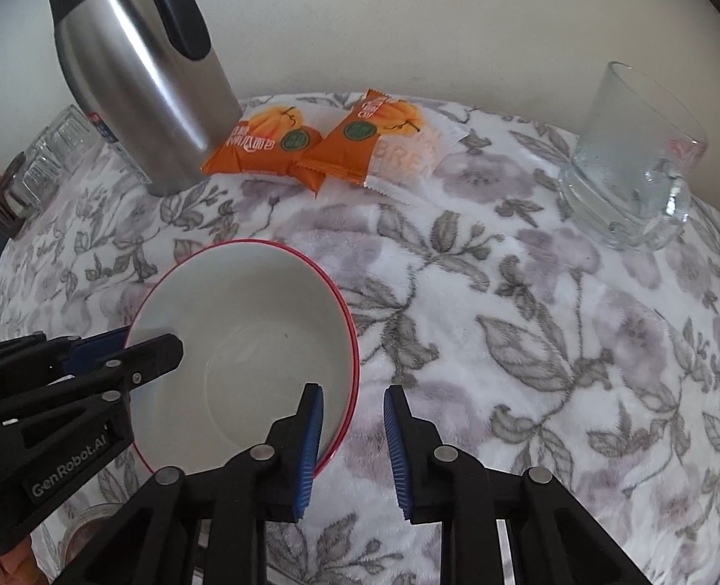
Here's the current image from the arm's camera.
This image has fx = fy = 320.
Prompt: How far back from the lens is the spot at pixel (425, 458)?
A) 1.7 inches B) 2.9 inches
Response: B)

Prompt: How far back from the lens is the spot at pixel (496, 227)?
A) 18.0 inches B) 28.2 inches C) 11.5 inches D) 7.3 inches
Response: D)

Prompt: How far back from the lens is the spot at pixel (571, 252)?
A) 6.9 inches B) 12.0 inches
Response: A)

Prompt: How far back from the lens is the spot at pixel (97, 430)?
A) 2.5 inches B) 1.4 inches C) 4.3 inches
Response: A)

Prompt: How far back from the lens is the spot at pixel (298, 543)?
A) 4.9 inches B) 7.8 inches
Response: A)

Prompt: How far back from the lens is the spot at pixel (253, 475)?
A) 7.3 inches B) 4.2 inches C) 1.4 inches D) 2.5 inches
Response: D)

